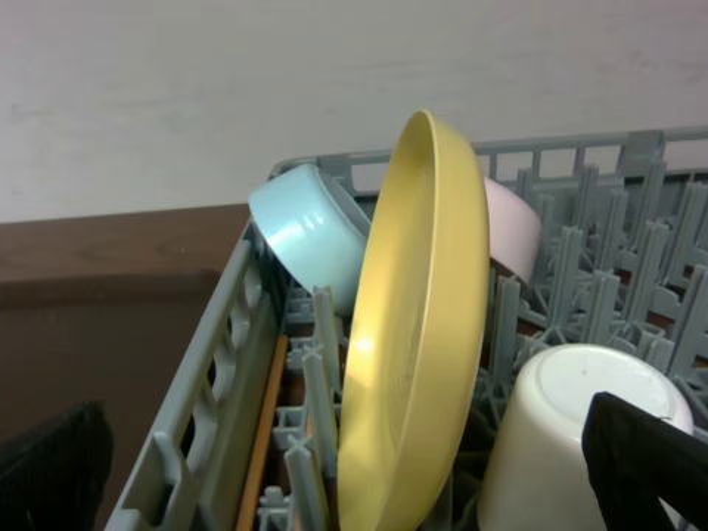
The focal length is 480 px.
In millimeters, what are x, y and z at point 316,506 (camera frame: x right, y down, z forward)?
(-16, 101, 200)

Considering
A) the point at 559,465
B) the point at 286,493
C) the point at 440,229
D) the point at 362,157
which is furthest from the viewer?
the point at 362,157

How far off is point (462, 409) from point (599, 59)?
1.754 ft

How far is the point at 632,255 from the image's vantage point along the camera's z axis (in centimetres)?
41.4

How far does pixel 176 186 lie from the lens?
59.7 cm

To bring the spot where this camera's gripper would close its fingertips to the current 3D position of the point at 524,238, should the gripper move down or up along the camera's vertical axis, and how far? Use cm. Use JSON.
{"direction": "up", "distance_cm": 5.2}

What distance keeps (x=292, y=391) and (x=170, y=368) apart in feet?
0.33

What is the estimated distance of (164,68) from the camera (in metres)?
0.52

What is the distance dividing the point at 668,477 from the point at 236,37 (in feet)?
1.78

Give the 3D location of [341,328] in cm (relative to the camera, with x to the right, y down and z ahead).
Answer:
(-1.0, 4.6, 35.3)

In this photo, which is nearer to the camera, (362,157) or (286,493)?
(286,493)

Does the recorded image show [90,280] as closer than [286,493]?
No

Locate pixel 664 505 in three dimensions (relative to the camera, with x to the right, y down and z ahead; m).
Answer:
(0.052, 0.040, 0.082)

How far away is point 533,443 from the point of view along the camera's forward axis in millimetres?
174

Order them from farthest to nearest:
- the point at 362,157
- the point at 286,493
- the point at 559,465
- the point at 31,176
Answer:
the point at 31,176, the point at 362,157, the point at 286,493, the point at 559,465

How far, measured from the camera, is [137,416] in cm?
32.0

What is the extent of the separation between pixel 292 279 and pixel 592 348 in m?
0.27

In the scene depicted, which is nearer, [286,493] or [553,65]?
[286,493]

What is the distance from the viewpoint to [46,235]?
59.0 cm

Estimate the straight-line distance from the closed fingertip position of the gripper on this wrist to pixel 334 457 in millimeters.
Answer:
184

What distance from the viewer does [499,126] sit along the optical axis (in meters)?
0.55

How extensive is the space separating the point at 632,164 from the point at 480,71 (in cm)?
18.4

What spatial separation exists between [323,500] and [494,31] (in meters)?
0.48

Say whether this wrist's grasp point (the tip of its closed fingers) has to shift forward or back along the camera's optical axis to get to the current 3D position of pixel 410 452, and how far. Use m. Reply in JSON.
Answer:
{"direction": "forward", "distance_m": 0.044}

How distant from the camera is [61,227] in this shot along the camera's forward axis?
0.60m

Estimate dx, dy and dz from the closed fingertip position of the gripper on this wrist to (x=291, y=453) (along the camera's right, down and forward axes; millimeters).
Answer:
(-21, 38, 88)

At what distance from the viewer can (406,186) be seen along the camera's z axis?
0.883 ft
